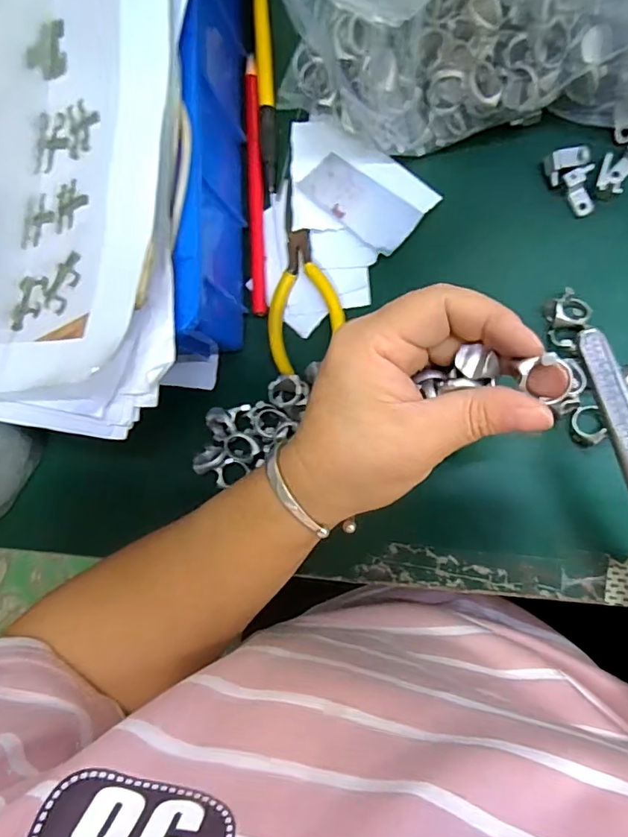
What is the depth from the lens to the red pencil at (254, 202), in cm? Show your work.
Opposite edges: (251, 55), (259, 316)
True size across the view ≈ 16.6 cm
Apparent size = √((259 - 251)² + (316 - 55)²) = 261 px
Focal length ≈ 510 px
Distance from the camera = focal length × true size / apparent size = 510 × 16.6 / 261 = 32.4 cm
